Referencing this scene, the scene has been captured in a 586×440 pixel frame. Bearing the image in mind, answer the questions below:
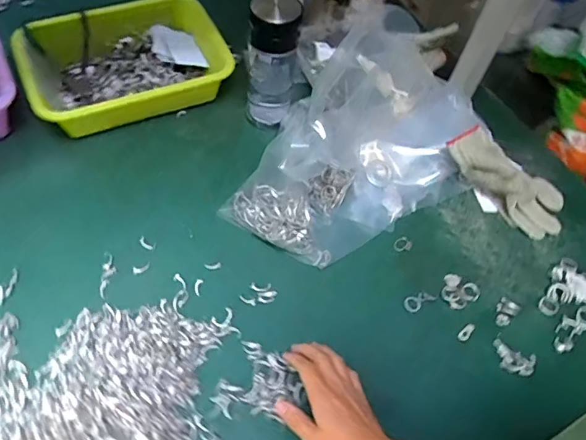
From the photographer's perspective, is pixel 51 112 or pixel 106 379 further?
pixel 51 112

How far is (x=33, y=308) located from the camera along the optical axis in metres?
0.543

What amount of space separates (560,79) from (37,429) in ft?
5.291

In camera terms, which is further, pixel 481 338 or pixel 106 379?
pixel 481 338

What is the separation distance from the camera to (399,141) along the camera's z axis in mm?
697

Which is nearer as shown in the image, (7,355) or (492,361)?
(7,355)

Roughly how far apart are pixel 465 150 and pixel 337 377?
1.143 feet

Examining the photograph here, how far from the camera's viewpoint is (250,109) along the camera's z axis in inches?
28.68

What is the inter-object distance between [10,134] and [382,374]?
0.564 metres

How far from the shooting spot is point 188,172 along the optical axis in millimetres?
691

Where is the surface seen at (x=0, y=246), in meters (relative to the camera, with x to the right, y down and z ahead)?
(-0.358, 0.033, 0.598)

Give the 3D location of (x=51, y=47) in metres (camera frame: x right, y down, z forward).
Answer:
(-0.343, -0.246, 0.696)

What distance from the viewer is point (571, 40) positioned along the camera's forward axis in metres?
1.611

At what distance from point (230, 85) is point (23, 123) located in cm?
29.4

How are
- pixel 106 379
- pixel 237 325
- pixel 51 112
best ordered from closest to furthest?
pixel 106 379
pixel 237 325
pixel 51 112

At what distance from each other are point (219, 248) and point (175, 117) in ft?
0.775

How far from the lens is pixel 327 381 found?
466 millimetres

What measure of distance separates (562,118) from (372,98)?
1233mm

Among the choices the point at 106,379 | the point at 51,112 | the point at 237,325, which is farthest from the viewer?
the point at 51,112

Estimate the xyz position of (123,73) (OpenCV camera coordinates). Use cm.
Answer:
(-25.9, -22.4, 74.8)

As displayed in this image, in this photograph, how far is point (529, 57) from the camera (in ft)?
5.203

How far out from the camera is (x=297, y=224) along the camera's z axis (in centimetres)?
60.8

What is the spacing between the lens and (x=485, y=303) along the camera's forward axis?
59.4 centimetres
